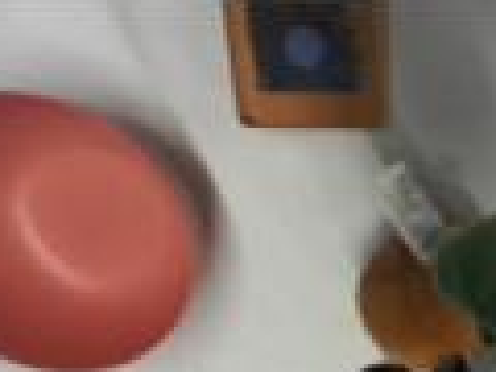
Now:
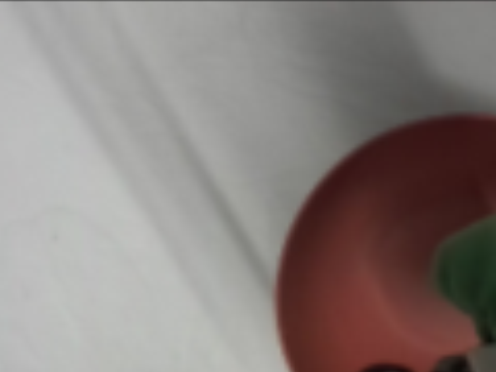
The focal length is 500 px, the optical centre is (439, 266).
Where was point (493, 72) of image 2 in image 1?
[119, 51]
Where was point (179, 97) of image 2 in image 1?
out of view
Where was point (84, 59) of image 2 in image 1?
out of view
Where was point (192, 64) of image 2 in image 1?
out of view
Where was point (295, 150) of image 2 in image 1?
out of view
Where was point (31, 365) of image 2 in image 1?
out of view
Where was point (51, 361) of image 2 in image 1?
out of view
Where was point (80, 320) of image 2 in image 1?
out of view
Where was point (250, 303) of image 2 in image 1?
out of view
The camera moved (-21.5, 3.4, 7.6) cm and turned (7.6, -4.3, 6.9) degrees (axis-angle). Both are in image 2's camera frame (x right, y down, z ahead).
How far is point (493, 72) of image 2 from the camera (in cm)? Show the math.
In image 1: (119, 51)
Lens distortion: small
With the camera's turn undone = (119, 51) rotated by (-7.6, 4.3, -6.9) degrees = (164, 167)
Shift in x = 164 − 493 = -329 px
Pixels from centre = 164 − 439 = -275 px
Depth = (focal length × move right − pixels from centre × move ahead) ÷ shift = (500 × (-21.5) − (-275) × 7.6) ÷ (-329) = (-10750 − (-2090)) ÷ (-329) = -8660 ÷ (-329) = 26.3 cm
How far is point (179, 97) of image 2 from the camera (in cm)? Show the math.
In image 1: out of view, so can't triangulate
Estimated depth ≈ 26.3 cm
